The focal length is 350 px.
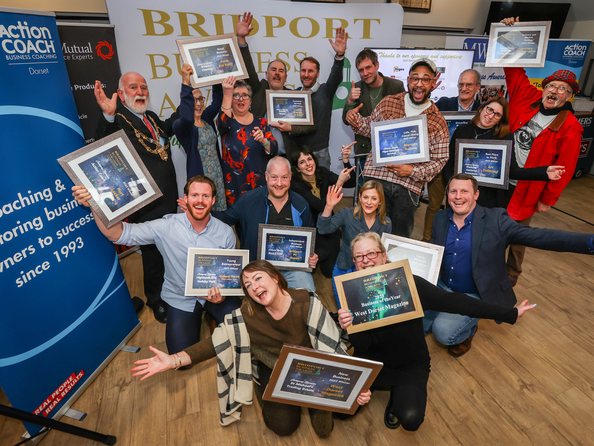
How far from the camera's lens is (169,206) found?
3219mm

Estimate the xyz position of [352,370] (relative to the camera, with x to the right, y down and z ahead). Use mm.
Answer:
(294, 776, 1830)

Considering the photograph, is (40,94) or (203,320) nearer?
(40,94)

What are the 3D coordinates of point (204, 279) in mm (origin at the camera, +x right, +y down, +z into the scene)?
(-665, 404, 2498)

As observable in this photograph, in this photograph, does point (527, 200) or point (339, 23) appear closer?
point (527, 200)

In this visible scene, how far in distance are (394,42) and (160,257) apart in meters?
4.37

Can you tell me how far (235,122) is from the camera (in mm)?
3442

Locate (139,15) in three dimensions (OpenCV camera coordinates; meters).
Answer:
(-1.70, -2.24, 3.74)

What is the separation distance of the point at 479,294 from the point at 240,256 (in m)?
1.83

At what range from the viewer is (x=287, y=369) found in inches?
70.8

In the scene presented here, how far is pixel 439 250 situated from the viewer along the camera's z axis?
2578mm

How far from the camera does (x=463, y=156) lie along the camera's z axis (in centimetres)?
330

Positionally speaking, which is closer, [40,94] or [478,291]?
[40,94]

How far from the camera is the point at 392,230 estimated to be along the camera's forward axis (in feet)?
11.3

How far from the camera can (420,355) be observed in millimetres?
2258

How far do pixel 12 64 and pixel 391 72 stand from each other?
4341 mm

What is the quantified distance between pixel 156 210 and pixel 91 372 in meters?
1.36

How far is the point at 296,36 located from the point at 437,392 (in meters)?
4.33

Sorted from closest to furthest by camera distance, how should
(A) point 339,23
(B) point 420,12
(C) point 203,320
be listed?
(C) point 203,320 → (A) point 339,23 → (B) point 420,12

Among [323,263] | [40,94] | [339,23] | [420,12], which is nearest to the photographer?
[40,94]

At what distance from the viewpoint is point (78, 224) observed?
7.66 feet

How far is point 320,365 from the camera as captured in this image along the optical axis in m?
1.79

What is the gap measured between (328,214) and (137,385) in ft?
6.46
